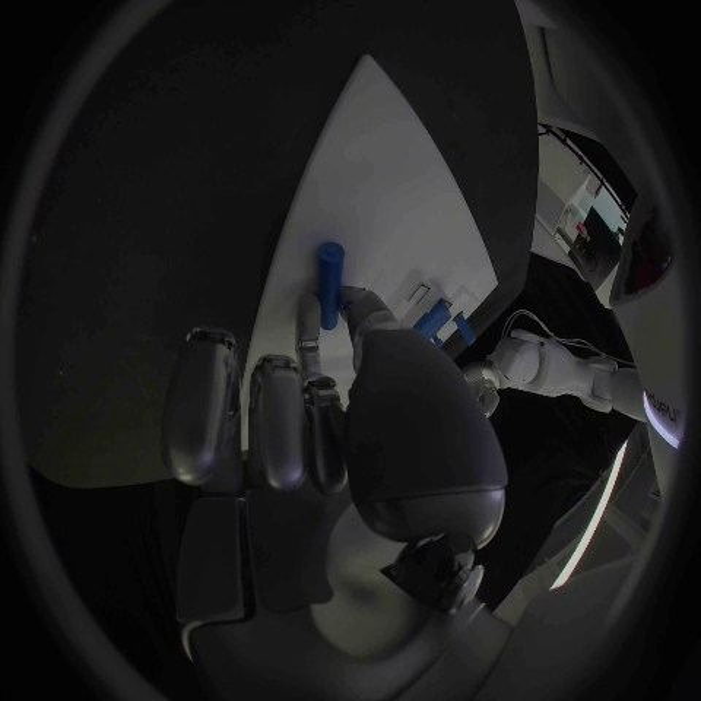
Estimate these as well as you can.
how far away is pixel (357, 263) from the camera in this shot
approx. 4.7 inches

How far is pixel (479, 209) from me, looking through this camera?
approx. 5.4 inches

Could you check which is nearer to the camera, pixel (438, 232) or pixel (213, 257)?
pixel (213, 257)

